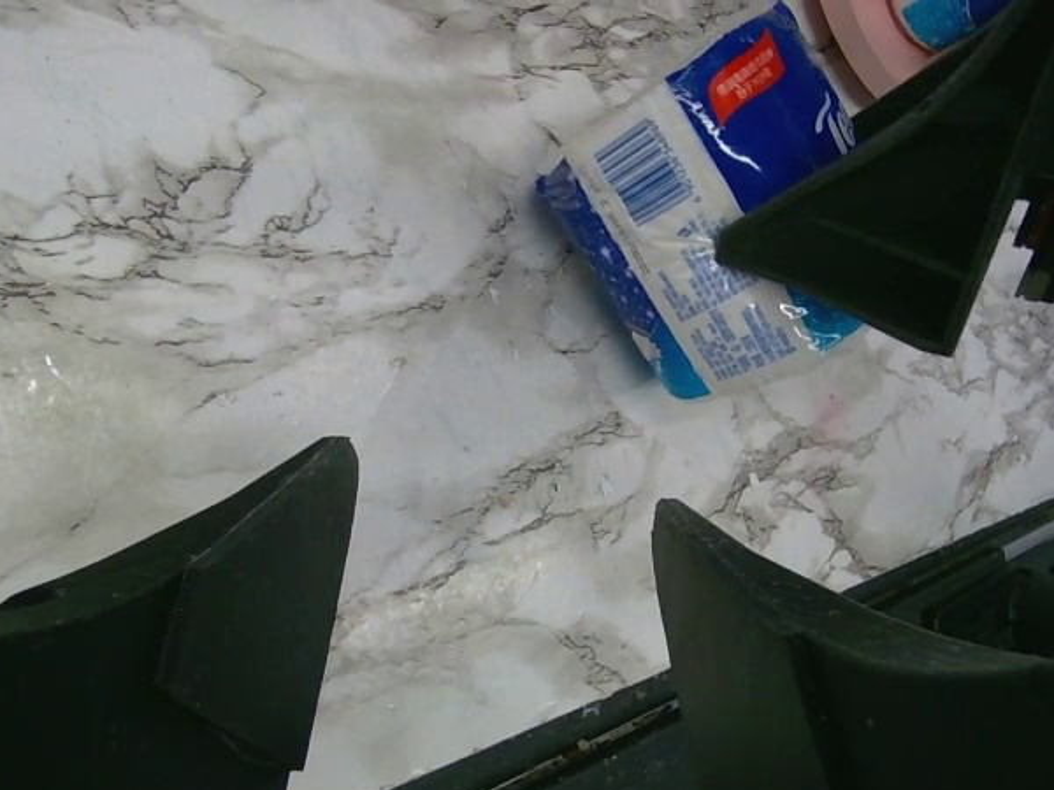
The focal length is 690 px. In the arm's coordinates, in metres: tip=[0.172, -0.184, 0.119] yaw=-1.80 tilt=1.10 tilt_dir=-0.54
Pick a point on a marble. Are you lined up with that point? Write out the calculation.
Marble: at (257, 232)
Going straight down, the gripper lands at: (350, 520)
Gap right in the image ≈ -0.036 m
Gap up in the image ≈ 0.097 m
Image right, in the arm's axes = (cos(yaw), sin(yaw)) = (cos(-1.80), sin(-1.80)) = (-0.227, -0.974)
Image up, in the arm's axes = (-sin(yaw), cos(yaw)) = (0.974, -0.227)
Move = gap right × image right + gap up × image up = -0.036 × (-0.227, -0.974) + 0.097 × (0.974, -0.227) = (0.103, 0.013) m
Target = tip + move = (0.172, -0.184) + (0.103, 0.013) = (0.275, -0.171) m
Distance to move = √(0.103² + 0.013²) = 0.104 m
Lined up (within 0.02 m)? 0.104 ≥ 0.02, so no
